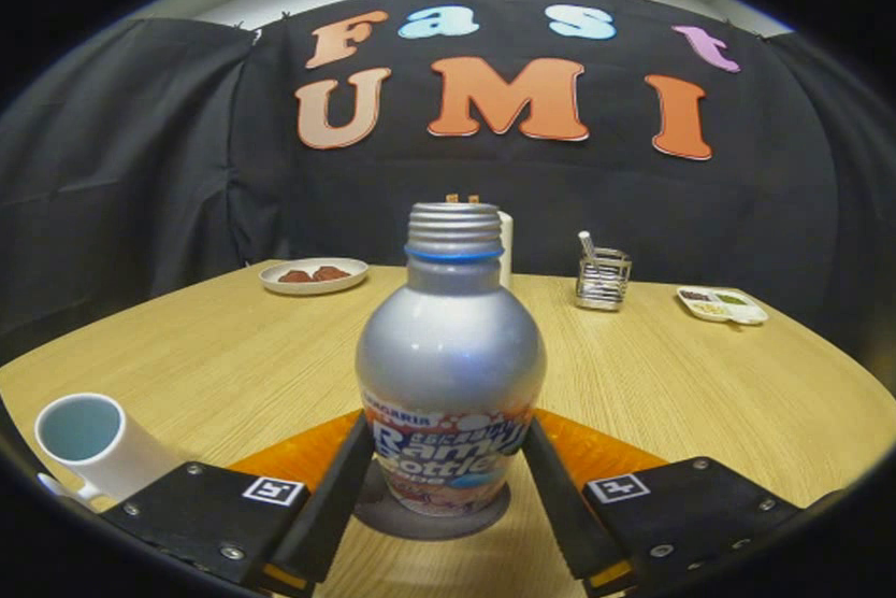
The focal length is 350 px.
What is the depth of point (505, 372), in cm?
10.1
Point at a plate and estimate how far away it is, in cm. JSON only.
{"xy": [295, 288], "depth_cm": 56.3}
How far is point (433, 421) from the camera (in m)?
0.101
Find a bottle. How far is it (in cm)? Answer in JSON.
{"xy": [449, 347], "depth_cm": 10.0}
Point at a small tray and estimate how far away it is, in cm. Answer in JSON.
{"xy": [716, 304], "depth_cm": 46.6}
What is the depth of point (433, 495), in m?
0.122
